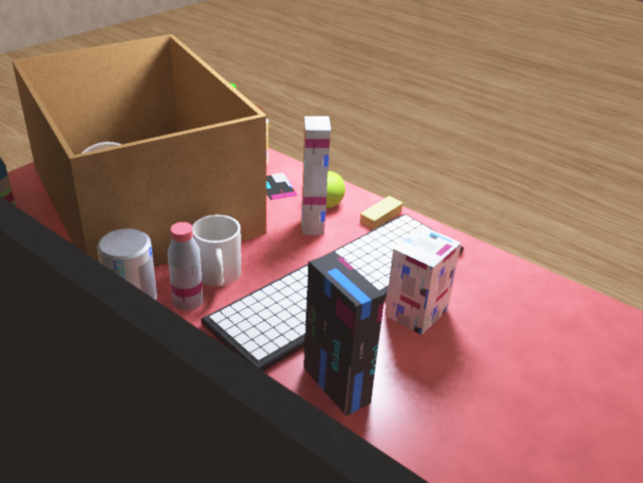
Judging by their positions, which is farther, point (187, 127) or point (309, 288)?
point (187, 127)

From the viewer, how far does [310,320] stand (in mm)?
890

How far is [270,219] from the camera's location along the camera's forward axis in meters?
1.24

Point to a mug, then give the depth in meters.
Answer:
(219, 254), 1.031 meters

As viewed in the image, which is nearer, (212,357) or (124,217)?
(212,357)

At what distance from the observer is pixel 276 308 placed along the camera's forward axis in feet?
3.36

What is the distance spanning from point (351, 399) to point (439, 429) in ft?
0.38

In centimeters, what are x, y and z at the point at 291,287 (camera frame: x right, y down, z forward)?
(-4.5, 6.9, 106.5)

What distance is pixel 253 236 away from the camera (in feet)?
3.91

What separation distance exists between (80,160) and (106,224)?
0.12m

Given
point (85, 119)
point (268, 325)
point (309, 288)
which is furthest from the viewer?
point (85, 119)

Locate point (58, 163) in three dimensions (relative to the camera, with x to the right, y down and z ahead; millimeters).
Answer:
(-396, -118, 1050)

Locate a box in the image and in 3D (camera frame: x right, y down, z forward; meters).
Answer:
(342,331), at (0.024, 0.105, 0.831)

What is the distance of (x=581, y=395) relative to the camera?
0.94m

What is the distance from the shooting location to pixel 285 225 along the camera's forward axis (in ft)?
4.03

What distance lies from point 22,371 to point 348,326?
1.305 feet

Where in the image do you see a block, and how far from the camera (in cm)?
(381, 212), 123.6 cm

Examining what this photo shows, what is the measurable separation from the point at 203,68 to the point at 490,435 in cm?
76.6

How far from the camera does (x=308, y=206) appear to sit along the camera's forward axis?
1.17 m

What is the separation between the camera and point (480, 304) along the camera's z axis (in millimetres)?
1081
